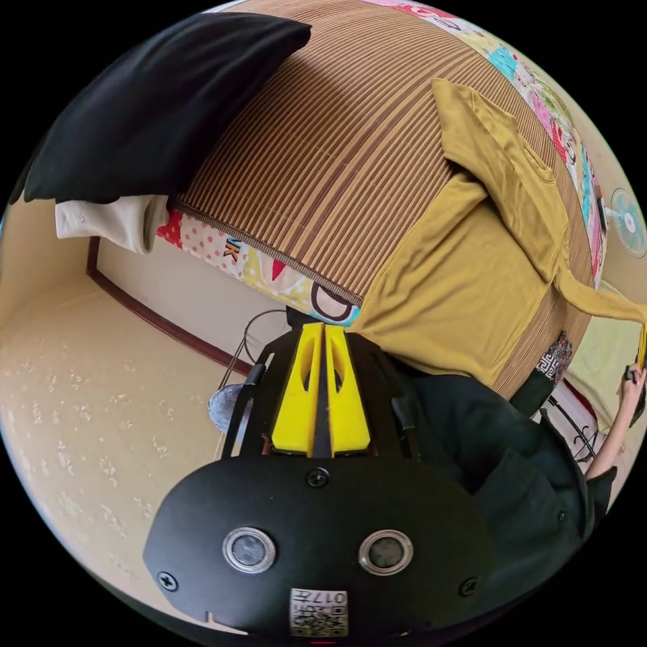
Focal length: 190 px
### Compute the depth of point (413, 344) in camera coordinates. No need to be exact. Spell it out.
thirty-four centimetres

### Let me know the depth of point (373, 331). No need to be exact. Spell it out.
thirty-three centimetres

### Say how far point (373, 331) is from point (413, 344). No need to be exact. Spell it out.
nine centimetres

